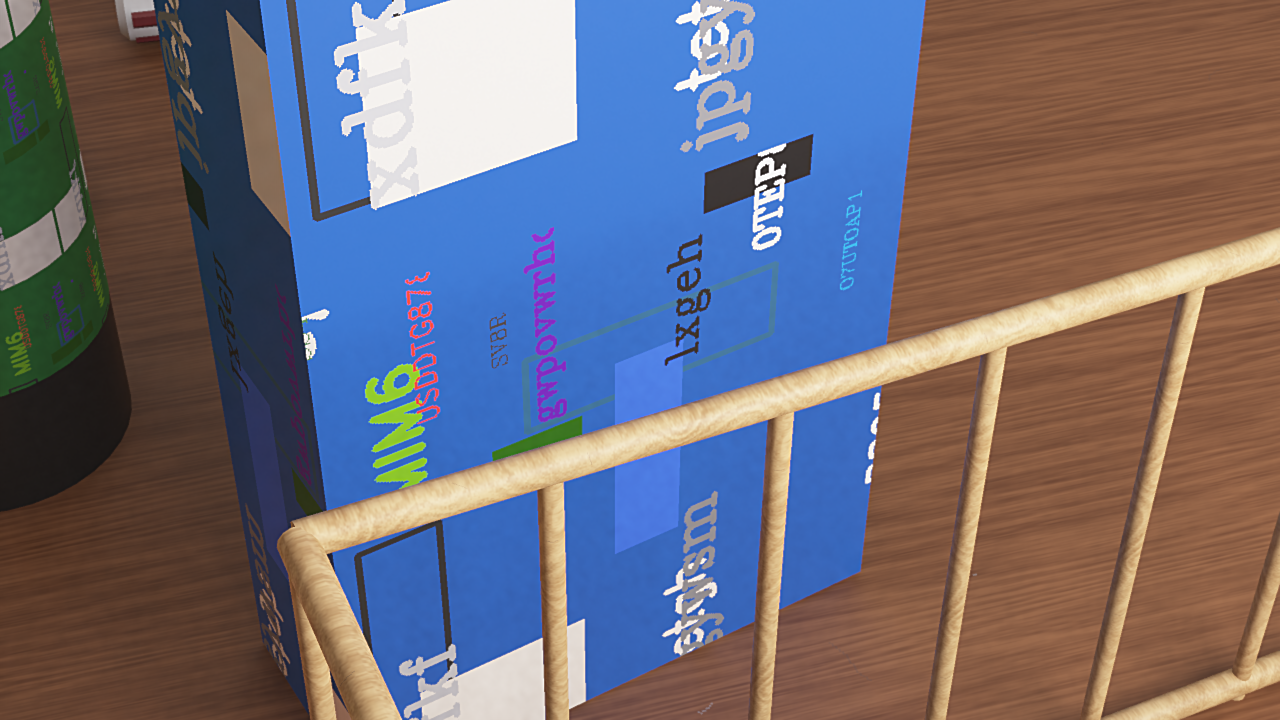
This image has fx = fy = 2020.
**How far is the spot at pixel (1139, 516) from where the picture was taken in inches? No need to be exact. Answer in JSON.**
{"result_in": 17}

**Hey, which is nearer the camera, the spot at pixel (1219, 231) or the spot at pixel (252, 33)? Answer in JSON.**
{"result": "spot at pixel (252, 33)"}

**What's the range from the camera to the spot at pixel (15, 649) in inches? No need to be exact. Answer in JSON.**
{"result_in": 20}

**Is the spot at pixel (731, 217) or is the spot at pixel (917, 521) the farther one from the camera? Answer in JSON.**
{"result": "spot at pixel (917, 521)"}

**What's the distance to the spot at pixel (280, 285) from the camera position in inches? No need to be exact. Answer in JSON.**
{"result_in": 15}

